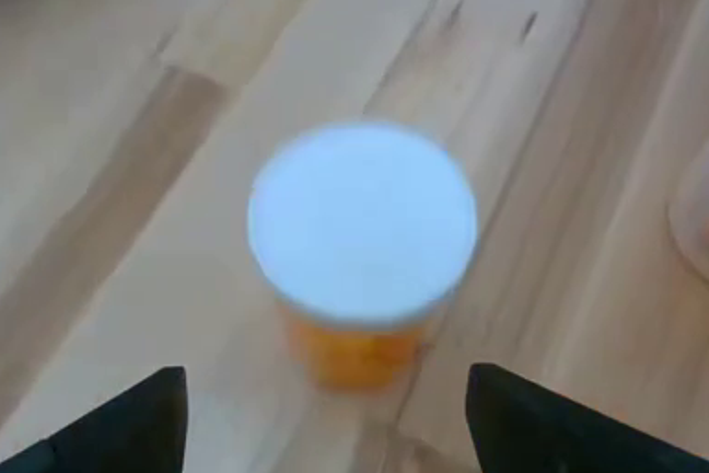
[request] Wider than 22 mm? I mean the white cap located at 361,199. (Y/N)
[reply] Y
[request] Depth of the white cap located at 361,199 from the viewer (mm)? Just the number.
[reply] 123
